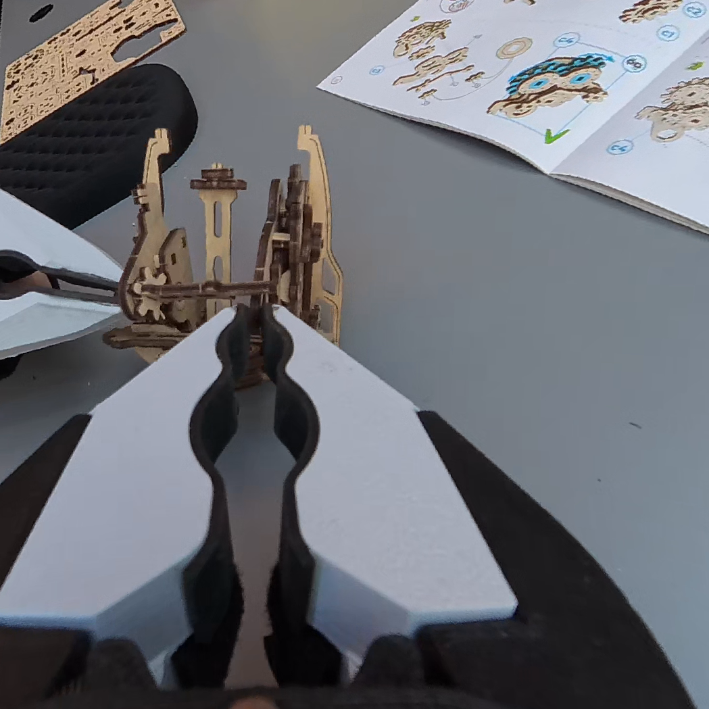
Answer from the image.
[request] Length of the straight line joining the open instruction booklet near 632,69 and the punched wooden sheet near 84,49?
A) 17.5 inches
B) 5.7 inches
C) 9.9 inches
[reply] A
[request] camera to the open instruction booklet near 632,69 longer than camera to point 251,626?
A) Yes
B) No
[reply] A
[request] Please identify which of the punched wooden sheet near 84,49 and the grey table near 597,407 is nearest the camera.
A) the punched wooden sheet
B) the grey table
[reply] B
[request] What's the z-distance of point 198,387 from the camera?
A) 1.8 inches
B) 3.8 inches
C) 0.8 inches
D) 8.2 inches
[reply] B
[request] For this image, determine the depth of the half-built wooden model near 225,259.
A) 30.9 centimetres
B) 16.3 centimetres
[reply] B
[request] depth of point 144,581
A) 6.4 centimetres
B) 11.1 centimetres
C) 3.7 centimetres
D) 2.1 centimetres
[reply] A
